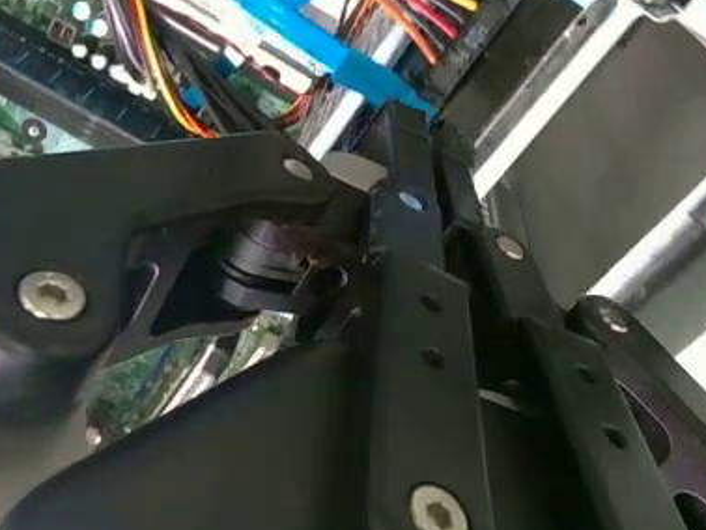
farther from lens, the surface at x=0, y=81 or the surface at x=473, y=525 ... surface at x=0, y=81
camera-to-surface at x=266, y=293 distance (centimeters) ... 11.3
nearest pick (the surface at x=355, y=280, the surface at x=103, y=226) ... surface at x=103, y=226
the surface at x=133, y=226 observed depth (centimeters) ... 8.8
